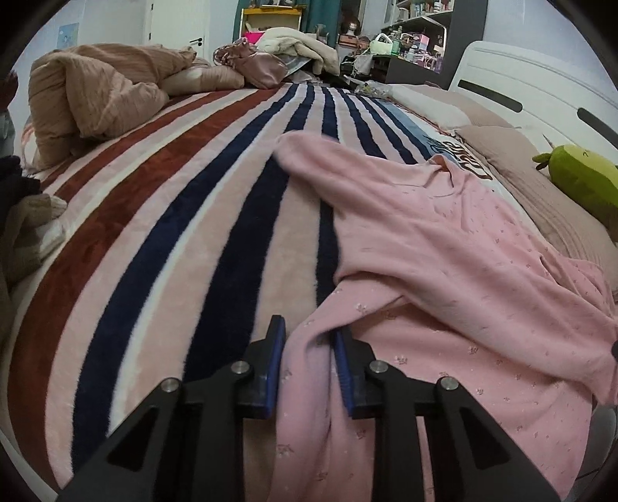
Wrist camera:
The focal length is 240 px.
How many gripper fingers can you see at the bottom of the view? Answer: There are two gripper fingers.
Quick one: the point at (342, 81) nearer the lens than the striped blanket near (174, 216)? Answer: Nope.
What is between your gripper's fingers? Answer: Part of a pink garment.
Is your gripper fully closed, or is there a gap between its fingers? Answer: There is a gap between them.
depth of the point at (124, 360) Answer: 3.8 inches.
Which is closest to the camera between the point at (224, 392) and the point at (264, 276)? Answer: The point at (224, 392).
